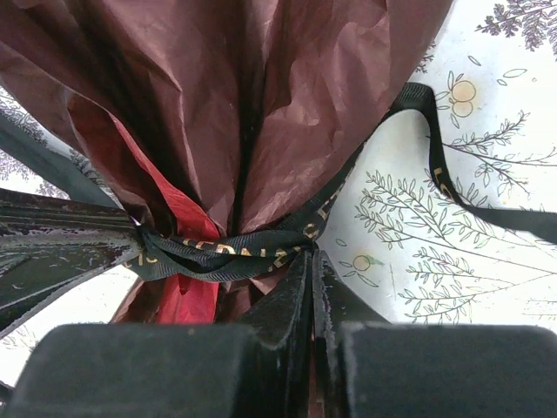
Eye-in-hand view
By my estimate, the point at column 309, row 127 is 13.2cm from the camera.
By my estimate, the point at column 538, row 135 is 15.3cm from the camera.
By my estimate, the point at column 360, row 82 is 12.6cm from the camera.
By my estimate, the point at column 253, row 89 is 14.9cm from the camera.
By my estimate, the point at column 413, row 40 is 12.8cm from the camera.
By my estimate, the point at column 243, row 69 is 14.6cm from the camera.
The point at column 330, row 205 sits 15.2cm from the camera.
